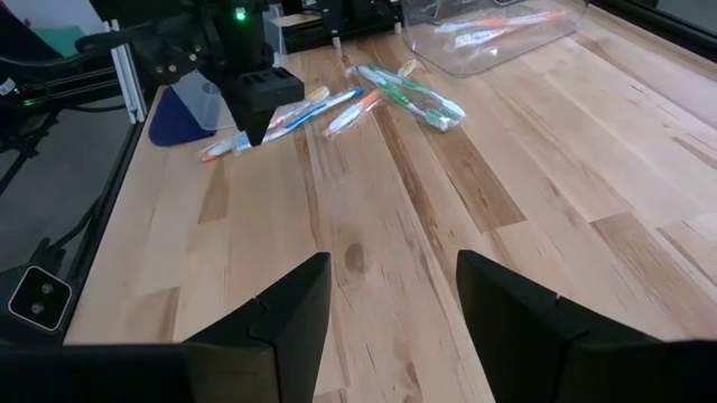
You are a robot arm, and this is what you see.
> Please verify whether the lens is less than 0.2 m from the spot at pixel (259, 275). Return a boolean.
False
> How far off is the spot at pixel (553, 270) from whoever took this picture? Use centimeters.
28
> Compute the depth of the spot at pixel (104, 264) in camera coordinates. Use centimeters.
35
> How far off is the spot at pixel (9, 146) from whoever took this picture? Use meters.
0.54
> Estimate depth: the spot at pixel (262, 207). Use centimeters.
37
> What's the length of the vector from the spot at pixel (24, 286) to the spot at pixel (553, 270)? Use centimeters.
41
